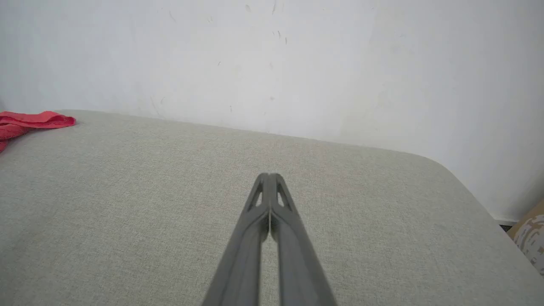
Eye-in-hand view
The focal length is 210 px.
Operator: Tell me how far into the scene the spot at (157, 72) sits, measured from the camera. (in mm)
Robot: Roughly 618 mm.
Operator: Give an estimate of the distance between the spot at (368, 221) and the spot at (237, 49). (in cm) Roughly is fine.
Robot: Roughly 52 cm.
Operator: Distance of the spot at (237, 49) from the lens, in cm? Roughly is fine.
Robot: Roughly 55 cm.
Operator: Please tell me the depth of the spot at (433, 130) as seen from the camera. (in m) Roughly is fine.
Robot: Roughly 0.57 m.
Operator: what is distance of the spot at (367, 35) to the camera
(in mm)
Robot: Roughly 479 mm.
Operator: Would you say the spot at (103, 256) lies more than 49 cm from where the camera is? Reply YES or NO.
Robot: NO.
